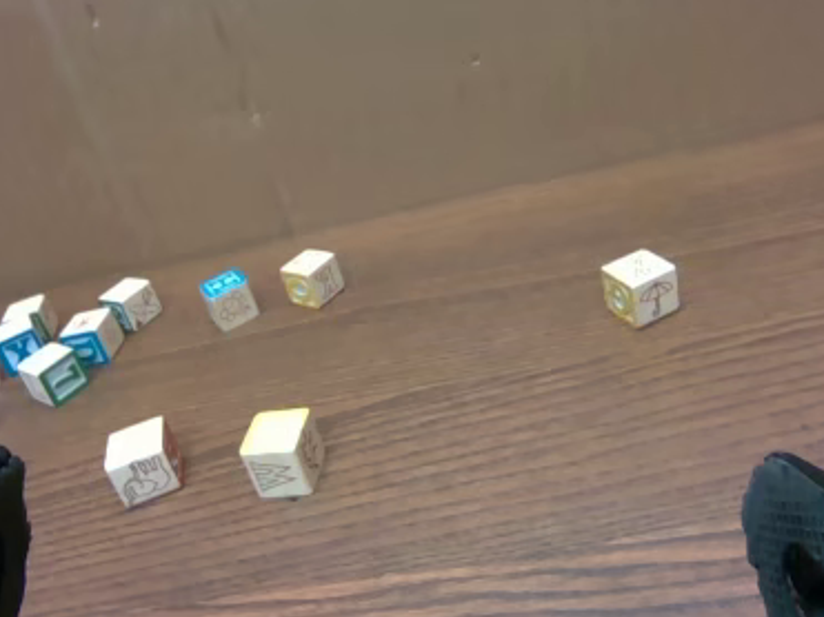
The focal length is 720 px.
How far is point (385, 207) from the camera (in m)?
0.641
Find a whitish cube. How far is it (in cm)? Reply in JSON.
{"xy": [312, 278], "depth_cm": 51.0}
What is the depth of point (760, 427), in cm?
32.6
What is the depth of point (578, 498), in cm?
31.5
